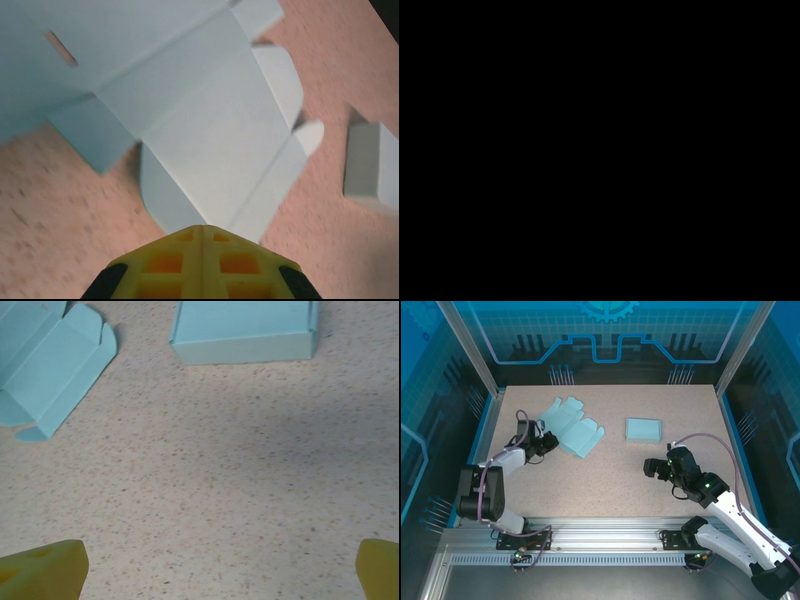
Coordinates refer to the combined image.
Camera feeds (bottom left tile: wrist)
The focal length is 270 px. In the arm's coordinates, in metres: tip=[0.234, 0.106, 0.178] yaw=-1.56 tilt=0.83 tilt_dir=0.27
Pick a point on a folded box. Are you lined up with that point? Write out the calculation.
Folded box: pixel (247, 317)
Where the gripper would land, going straight down: (270, 548)
Gap right in the picture ≈ -0.003 m
Gap up in the picture ≈ 0.223 m
Picture right, in the arm's axes = (cos(yaw), sin(yaw)) = (cos(-1.56), sin(-1.56)) = (0.011, -1.000)
Picture up, in the arm's axes = (-sin(yaw), cos(yaw)) = (1.000, 0.011)
Move = gap right × picture right + gap up × picture up = -0.003 × (0.011, -1.000) + 0.223 × (1.000, 0.011) = (0.223, 0.005) m
Target = tip + move = (0.234, 0.106) + (0.223, 0.005) = (0.457, 0.111) m
Length of the move = √(0.223² + 0.005²) = 0.223 m
Lined up (within 0.02 m)? 0.223 ≥ 0.02, so no
